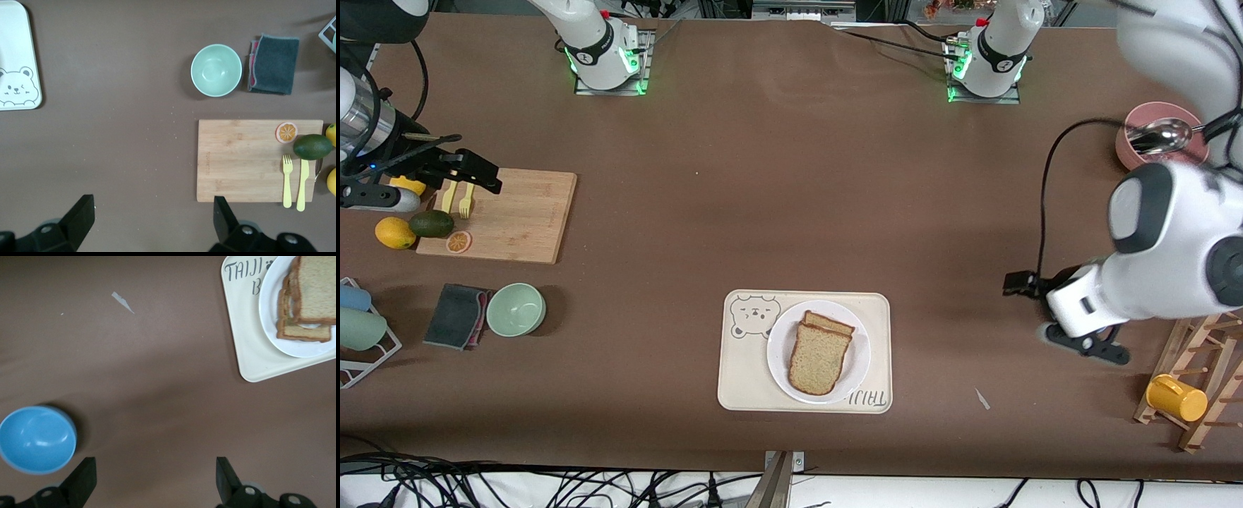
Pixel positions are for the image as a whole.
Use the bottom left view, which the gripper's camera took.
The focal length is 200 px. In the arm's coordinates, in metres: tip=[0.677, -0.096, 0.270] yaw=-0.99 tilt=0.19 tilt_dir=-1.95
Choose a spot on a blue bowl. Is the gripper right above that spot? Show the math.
Blue bowl: pixel (37, 440)
Going straight down, the gripper lands at: (150, 382)
Offset right in the picture ≈ -0.237 m
Offset up in the picture ≈ -0.105 m
Picture right, in the arm's axes = (cos(yaw), sin(yaw)) = (cos(-0.99), sin(-0.99)) = (0.549, -0.836)
Picture up, in the arm's axes = (-sin(yaw), cos(yaw)) = (0.836, 0.549)
Move = offset right * picture right + offset up * picture up = -0.237 * (0.549, -0.836) + (-0.105) * (0.836, 0.549) = (-0.218, 0.140) m
Target = tip + move = (0.677, -0.096) + (-0.218, 0.140) = (0.459, 0.044) m
Length of the move = sqrt((-0.218)^2 + 0.140^2) = 0.259 m
Lined up (within 0.02 m)? 0.259 >= 0.02, so no
